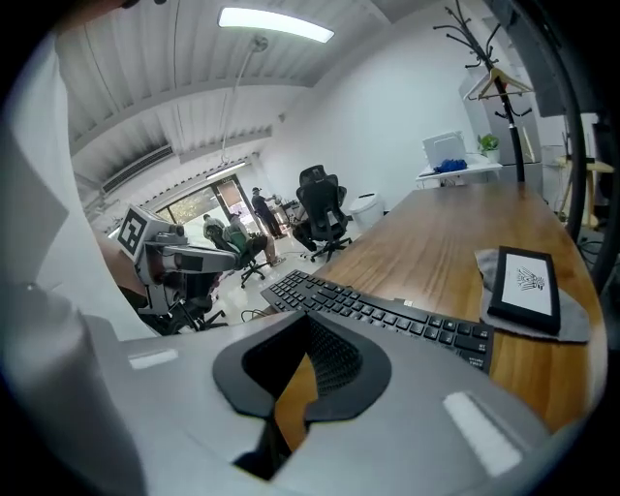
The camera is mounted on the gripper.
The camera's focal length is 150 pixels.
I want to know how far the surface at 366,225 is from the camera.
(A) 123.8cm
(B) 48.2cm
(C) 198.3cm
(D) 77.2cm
C
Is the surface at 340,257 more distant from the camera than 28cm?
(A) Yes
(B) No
A
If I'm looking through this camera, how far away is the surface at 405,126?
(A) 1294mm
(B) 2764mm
A
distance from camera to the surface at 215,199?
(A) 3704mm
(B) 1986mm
A
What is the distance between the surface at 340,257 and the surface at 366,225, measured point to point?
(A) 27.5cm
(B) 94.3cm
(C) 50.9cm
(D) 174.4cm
D
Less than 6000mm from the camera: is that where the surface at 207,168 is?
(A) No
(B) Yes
B
